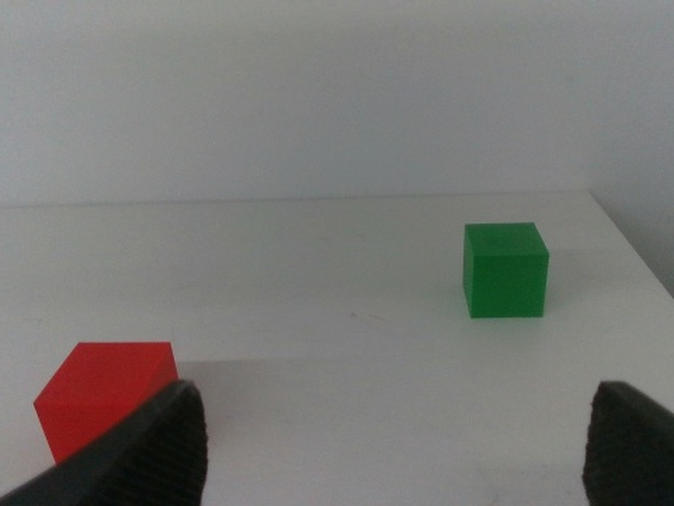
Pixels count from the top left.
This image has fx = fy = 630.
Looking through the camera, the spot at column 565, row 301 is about 46.4 centimeters away.
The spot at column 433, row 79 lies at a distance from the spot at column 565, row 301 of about 25.0 centimeters.
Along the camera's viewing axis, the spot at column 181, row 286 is 50.8 centimeters out.
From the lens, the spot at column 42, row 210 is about 65.2 centimeters away.
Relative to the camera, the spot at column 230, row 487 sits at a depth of 32.6 centimeters.
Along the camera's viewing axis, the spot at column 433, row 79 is 59.4 centimeters out.
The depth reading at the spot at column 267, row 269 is 52.9 centimeters.
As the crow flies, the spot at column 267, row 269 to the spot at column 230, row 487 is 22.8 centimeters.
